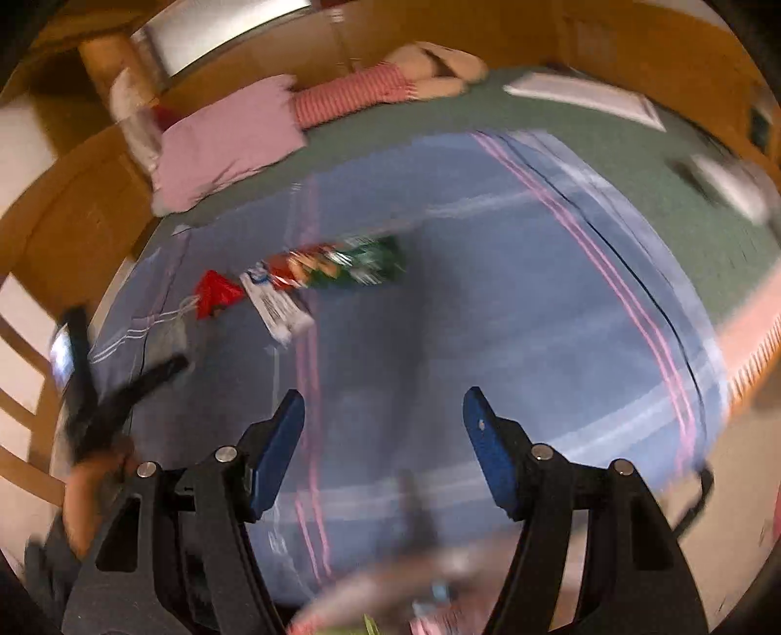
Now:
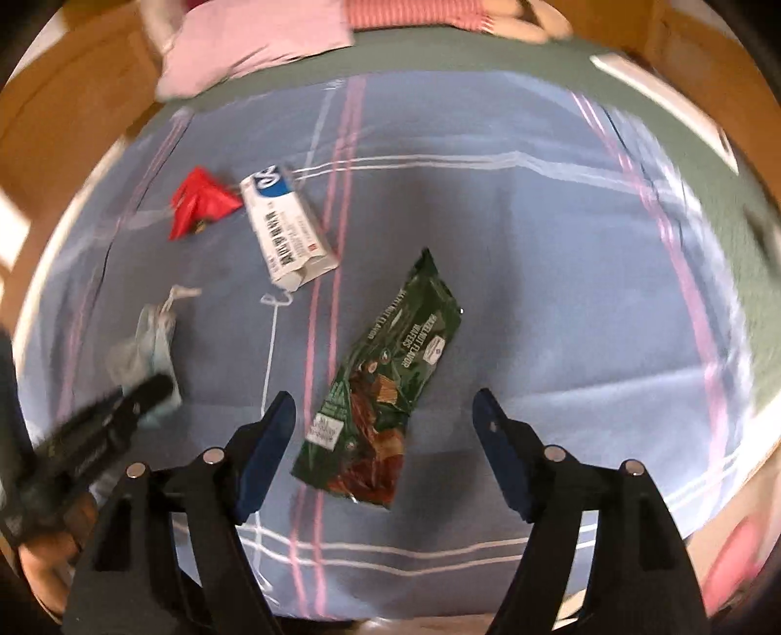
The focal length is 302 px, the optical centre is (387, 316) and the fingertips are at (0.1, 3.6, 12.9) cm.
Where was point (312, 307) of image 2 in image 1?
[302, 352]
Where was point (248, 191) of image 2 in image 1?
[245, 282]
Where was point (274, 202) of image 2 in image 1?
[264, 287]
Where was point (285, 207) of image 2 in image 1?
[272, 289]
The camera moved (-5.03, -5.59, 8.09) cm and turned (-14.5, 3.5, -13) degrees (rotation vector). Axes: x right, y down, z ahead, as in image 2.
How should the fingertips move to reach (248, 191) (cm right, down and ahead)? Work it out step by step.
Same point in image 1: (245, 282)
Lens distortion: too large to triangulate
Depth ≈ 22.9 cm
Right of the camera ≈ -12.3 cm
Down from the camera ≈ -11.0 cm
From the fingertips = (right, down, depth) - fingertips = (-12.3, -11.0, 22.9) - (0.1, 3.6, 12.9) = (-12.4, -14.6, 10.0) cm
Between the fingers? no
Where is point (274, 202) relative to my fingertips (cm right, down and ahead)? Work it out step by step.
Same point in image 1: (264, 287)
Lens distortion: too large to triangulate
Depth ≈ 21.6 cm
Right of the camera ≈ -9.0 cm
Down from the camera ≈ -9.1 cm
From the fingertips = (right, down, depth) - fingertips = (-9.0, -9.1, 21.6) - (0.1, 3.6, 12.9) = (-9.1, -12.7, 8.7) cm
Between the fingers? no
